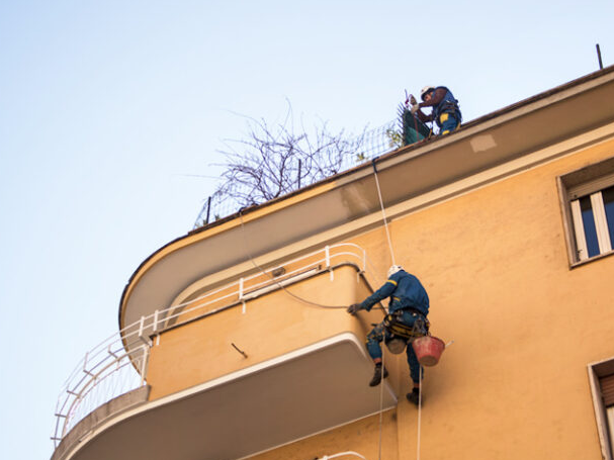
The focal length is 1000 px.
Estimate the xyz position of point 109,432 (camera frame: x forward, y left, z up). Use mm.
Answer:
(12220, 2403, -2465)

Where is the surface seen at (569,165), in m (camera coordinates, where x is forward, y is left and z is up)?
(12.65, -3.34, 0.82)

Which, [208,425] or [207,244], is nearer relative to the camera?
[208,425]

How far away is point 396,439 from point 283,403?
1.48 meters

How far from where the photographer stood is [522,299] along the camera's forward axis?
1150 cm

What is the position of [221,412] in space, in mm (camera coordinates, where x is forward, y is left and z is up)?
(12126, 1042, -2219)

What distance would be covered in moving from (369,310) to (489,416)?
1.91 m

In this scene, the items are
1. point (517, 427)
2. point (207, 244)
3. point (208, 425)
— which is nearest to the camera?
point (517, 427)

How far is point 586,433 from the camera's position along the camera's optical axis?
9.81 m

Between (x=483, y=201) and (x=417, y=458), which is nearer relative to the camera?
(x=417, y=458)

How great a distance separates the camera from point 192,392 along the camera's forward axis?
11.9m

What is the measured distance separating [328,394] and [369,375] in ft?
1.93

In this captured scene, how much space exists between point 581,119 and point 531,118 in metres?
0.63

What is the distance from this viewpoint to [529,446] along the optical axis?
10049 mm

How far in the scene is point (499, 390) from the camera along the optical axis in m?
10.8

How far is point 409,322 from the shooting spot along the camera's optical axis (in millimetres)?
10920

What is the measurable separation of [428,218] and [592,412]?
4.20 meters

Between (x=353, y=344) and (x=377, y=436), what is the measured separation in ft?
3.77

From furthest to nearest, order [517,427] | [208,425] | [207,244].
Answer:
1. [207,244]
2. [208,425]
3. [517,427]

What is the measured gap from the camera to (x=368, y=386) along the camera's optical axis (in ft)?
38.2

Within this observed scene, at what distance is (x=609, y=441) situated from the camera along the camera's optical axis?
981cm

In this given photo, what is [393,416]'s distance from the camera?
1160cm

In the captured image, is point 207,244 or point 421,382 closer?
point 421,382
